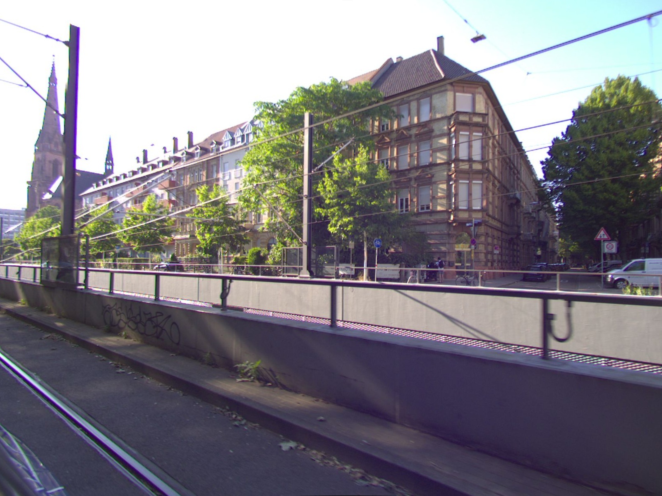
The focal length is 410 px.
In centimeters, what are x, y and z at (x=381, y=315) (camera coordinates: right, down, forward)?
(163, 213, 1326)

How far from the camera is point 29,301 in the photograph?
11.8m

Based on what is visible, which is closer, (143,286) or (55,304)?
(55,304)

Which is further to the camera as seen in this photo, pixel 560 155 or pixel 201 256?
pixel 201 256

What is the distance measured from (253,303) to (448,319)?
932 centimetres

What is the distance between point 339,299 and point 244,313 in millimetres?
5842

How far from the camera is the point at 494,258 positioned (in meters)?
37.7

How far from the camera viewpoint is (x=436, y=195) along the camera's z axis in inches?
1304

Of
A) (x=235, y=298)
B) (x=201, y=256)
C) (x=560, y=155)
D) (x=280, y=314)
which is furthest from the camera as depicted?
(x=201, y=256)

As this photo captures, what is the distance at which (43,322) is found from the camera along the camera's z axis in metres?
9.35

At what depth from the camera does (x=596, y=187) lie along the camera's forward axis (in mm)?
34840

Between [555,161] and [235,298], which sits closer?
[235,298]

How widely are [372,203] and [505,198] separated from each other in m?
24.9

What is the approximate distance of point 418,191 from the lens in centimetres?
3443

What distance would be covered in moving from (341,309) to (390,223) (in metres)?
13.3

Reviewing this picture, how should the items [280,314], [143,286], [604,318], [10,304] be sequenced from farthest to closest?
1. [143,286]
2. [280,314]
3. [10,304]
4. [604,318]

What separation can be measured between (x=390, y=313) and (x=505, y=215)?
117 ft

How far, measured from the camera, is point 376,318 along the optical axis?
43.7ft

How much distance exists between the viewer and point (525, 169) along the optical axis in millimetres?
60054

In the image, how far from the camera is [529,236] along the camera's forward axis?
60.3m

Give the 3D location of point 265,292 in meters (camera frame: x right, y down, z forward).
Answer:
(-2.75, 1.80, 17.48)

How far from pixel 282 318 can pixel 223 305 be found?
4.24 metres

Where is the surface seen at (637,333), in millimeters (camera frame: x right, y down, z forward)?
(6556, 1787, 8523)
